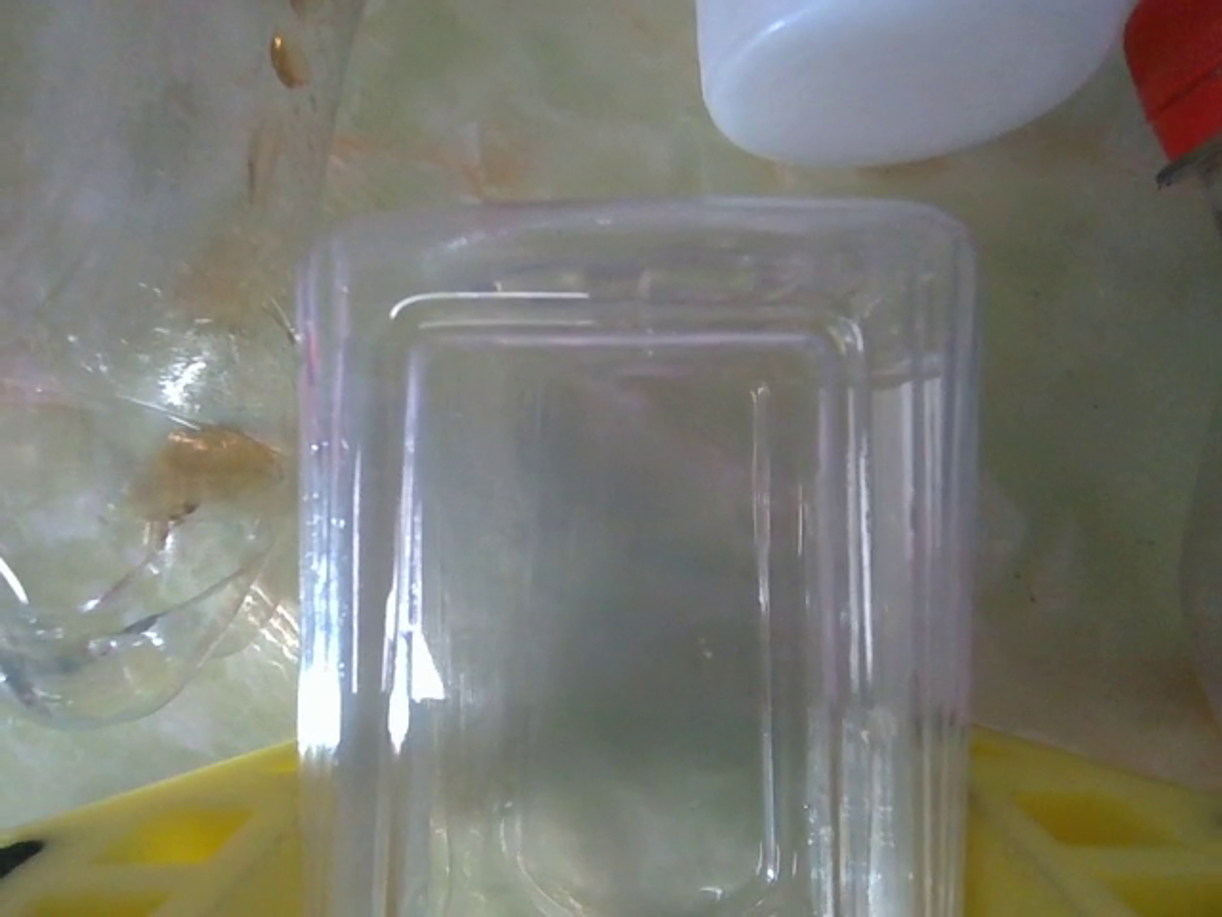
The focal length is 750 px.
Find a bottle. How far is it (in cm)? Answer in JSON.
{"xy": [812, 81], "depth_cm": 7.2}
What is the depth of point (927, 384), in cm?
10.7
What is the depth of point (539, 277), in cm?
11.0
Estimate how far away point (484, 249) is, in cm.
11.0
